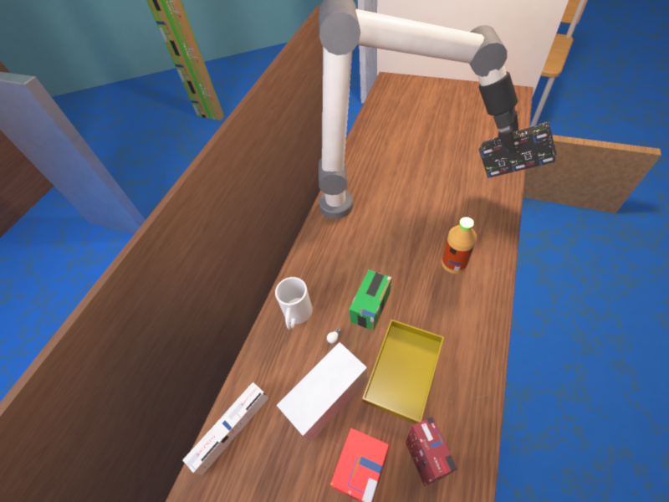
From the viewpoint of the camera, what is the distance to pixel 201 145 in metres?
2.582

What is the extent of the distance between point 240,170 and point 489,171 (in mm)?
747

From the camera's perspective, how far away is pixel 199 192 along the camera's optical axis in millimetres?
1023

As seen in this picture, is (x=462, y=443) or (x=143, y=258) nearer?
(x=462, y=443)

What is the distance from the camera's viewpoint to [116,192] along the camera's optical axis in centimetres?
185.1

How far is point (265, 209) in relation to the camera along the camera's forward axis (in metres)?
1.416

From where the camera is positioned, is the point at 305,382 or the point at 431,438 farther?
the point at 305,382

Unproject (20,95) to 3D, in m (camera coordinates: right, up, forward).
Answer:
(-1.200, 0.593, 1.435)

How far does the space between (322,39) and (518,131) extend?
23.40 inches

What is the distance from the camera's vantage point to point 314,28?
4.808 ft

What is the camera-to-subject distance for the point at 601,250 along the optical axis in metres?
1.825

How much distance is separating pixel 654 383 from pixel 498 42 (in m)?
1.455

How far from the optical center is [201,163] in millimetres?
1003

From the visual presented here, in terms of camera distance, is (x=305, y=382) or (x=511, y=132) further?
(x=511, y=132)

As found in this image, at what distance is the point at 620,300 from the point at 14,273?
3.058 metres

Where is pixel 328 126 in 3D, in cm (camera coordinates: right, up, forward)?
(-1.5, 30.0, 90.6)

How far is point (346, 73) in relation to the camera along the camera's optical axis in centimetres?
80.2
